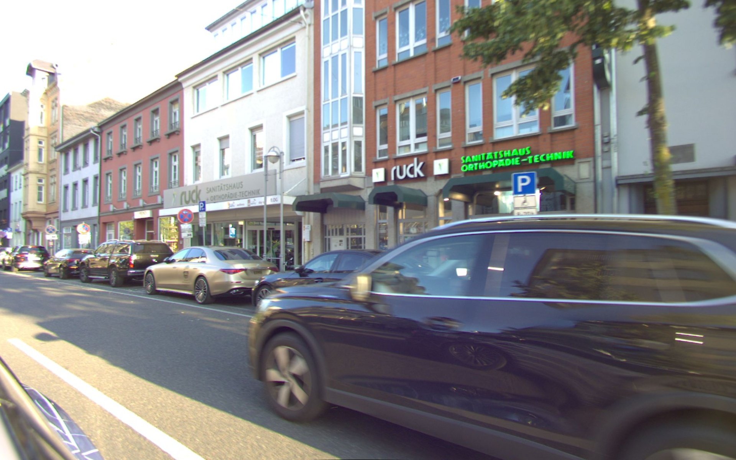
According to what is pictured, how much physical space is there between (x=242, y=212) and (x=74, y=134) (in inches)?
1109

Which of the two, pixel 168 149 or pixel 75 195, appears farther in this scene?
pixel 75 195

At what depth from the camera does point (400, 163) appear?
11.5 metres

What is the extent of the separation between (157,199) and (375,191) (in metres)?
16.4

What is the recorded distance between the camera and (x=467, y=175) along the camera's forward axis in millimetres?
10162

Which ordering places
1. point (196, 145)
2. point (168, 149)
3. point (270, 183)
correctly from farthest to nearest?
point (168, 149), point (196, 145), point (270, 183)

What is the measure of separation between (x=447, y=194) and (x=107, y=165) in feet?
87.4

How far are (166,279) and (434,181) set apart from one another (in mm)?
8174

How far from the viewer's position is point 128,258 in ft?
45.4

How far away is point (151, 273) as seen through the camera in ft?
38.6

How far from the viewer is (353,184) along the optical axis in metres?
12.2

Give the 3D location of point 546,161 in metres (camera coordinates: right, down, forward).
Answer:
(4.30, -1.54, 8.96)

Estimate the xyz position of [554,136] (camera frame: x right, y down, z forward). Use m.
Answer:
(4.49, -2.09, 8.94)

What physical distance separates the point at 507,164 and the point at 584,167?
5.47ft

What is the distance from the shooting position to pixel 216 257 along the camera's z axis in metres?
9.91

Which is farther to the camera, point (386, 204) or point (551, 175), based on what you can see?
point (386, 204)

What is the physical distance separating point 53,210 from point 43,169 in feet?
15.2

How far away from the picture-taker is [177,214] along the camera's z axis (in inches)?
687

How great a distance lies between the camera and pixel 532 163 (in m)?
9.23

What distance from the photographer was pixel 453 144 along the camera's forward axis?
10.5 meters

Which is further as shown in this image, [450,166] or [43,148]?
[43,148]

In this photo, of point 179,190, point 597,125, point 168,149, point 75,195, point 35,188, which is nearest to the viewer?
point 597,125

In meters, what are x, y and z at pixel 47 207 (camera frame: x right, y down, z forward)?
(-29.27, -1.89, 35.53)
